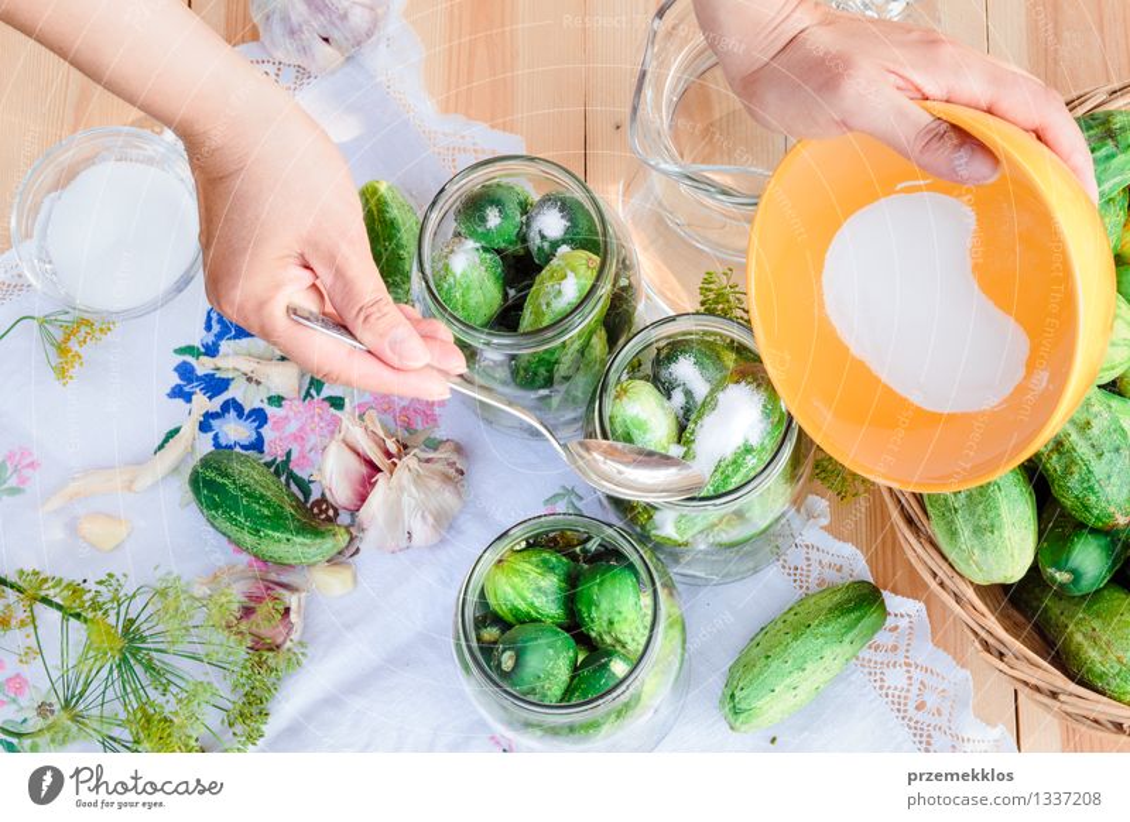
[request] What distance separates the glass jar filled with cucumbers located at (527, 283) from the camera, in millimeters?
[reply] Approximately 696 millimeters.
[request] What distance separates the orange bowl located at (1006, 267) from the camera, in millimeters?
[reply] Approximately 643 millimeters.
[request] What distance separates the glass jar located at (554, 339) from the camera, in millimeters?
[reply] Approximately 653 millimeters.
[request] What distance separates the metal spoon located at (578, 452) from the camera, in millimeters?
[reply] Approximately 670 millimeters.
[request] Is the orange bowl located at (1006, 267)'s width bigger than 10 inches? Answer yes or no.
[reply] No.
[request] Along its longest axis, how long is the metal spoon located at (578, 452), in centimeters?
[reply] Approximately 18.5 centimeters.
